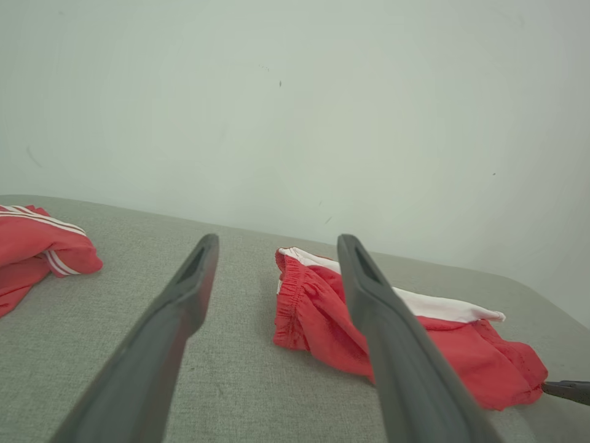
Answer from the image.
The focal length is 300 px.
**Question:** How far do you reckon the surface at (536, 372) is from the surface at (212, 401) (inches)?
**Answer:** approx. 12.5 inches

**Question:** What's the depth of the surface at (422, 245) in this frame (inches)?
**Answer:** approx. 30.2 inches

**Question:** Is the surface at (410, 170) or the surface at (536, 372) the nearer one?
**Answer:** the surface at (536, 372)

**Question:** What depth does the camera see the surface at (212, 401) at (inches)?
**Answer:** approx. 8.2 inches

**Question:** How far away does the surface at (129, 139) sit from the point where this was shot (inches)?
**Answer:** approx. 19.6 inches

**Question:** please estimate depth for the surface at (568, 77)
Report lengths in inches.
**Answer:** approx. 27.1 inches

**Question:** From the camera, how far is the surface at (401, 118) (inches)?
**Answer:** approx. 24.3 inches

